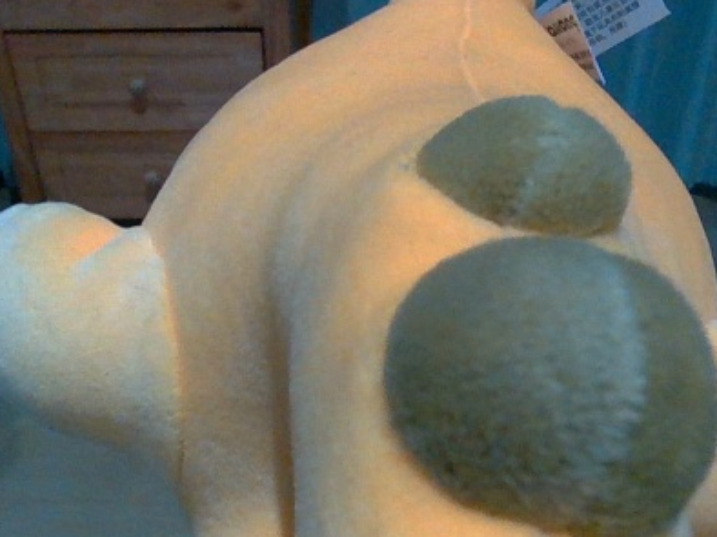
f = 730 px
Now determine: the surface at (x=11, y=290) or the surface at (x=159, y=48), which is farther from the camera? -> surface at (x=159, y=48)
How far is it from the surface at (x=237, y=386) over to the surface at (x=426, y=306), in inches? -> 2.2
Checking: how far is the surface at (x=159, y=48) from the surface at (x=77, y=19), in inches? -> 5.5
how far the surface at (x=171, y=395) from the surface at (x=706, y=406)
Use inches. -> 3.3
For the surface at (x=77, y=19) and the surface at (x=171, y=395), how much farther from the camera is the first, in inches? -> 42.9
